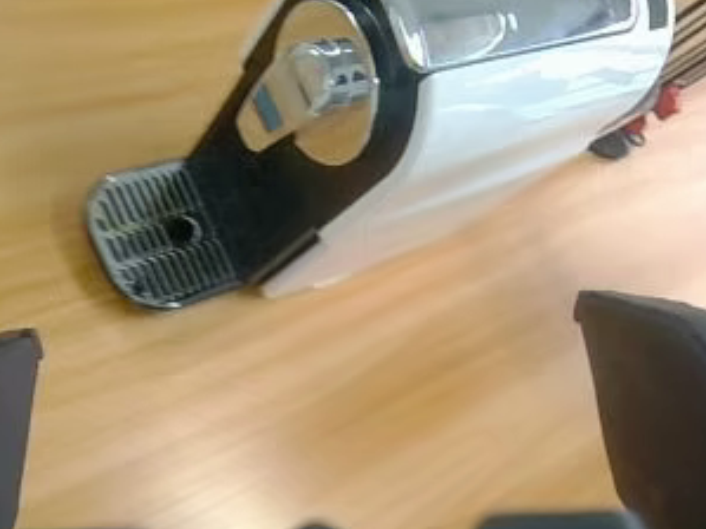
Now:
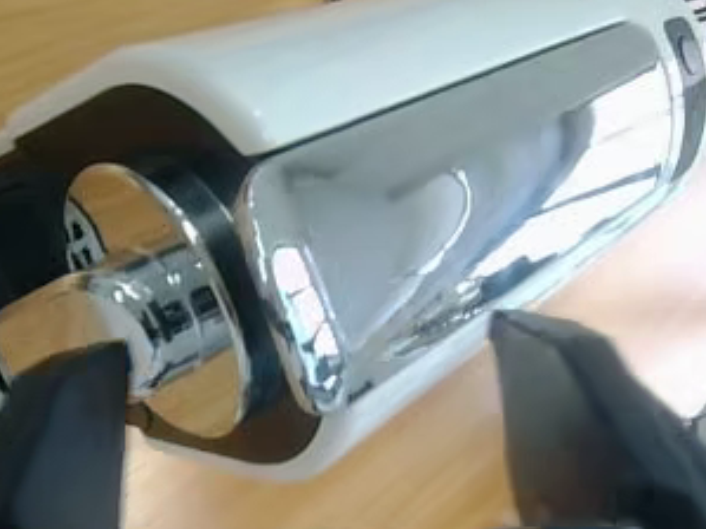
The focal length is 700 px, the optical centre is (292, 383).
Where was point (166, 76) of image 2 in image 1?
out of view
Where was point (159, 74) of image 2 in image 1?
out of view
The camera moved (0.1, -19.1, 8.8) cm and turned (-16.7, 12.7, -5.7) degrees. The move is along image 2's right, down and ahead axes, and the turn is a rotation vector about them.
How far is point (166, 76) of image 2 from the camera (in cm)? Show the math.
Match in image 1: out of view, so can't triangulate
Estimated depth ≈ 13.1 cm
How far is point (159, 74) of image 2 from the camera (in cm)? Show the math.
Match in image 1: out of view, so can't triangulate
Estimated depth ≈ 13.2 cm
